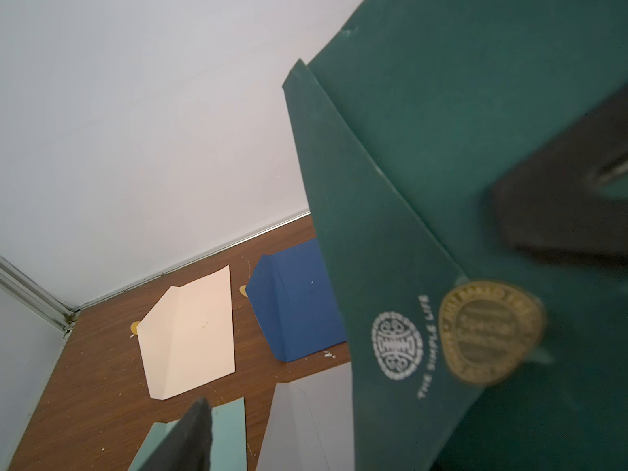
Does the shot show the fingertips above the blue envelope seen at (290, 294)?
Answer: No.
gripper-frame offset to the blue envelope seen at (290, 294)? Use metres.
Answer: 0.006 m to the right, 0.170 m down and 0.297 m forward.
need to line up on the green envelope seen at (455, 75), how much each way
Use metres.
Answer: 0.045 m to the right and 0.094 m up.
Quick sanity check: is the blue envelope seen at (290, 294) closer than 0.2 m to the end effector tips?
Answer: No.
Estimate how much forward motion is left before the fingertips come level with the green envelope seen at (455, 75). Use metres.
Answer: 0.023 m.
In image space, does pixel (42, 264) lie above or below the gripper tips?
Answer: Above.
